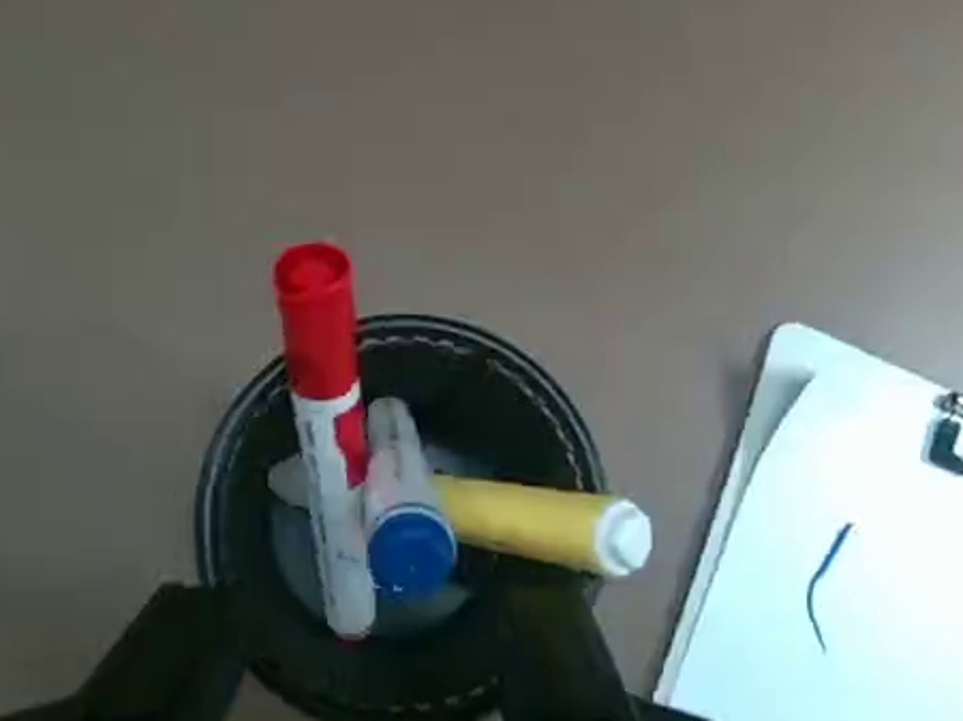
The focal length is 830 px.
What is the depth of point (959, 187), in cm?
31.9
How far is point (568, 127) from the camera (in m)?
0.308
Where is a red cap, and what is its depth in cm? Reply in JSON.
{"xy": [313, 274], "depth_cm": 15.4}
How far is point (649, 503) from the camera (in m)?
0.282
